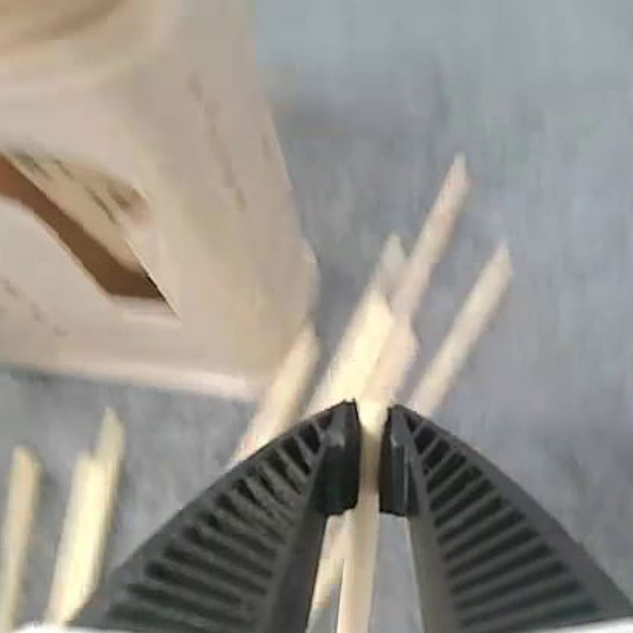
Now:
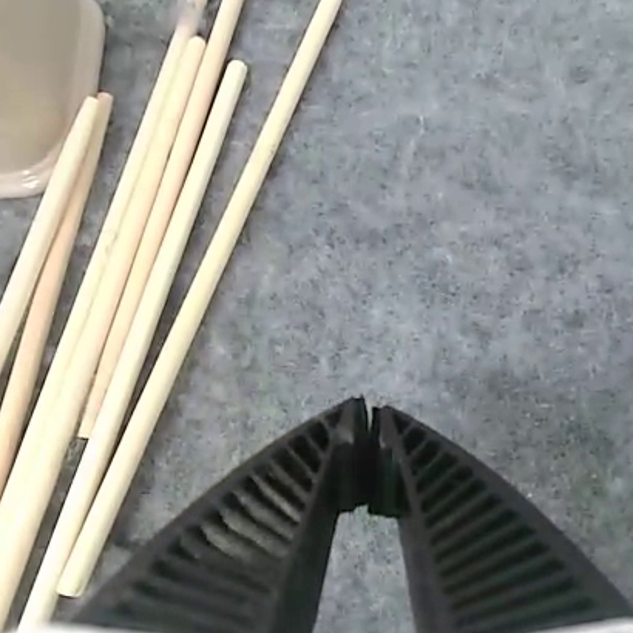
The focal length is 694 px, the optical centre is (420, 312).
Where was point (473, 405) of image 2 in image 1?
out of view
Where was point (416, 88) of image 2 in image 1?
[533, 381]
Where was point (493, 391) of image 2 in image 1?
hidden
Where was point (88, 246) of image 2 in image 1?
hidden
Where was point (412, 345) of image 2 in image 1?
hidden
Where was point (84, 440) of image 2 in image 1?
hidden
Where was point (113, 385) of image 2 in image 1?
hidden
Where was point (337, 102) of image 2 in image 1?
[477, 378]
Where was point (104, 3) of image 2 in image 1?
[323, 263]
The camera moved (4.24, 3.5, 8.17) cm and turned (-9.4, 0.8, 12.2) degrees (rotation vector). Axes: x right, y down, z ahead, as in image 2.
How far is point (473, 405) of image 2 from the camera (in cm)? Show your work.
In image 1: out of view, so can't triangulate
Depth ≈ 16.6 cm
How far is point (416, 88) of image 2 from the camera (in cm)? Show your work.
In image 1: (533, 381)
Lens distortion: small
Corrected for the turn = (533, 381) rotated by (9.4, -0.8, -12.2) degrees = (523, 243)
Shift in y = 243 - 88 = 155 px
Pixels from centre = 243 - 312 = -69 px
Depth = (focal length * move down - pixels from centre * move ahead) / shift = (694 * 3.5 - (-69) * 8.17) / 155 = (2429 - (-563.73)) / 155 = 2992.73 / 155 = 19.3 cm
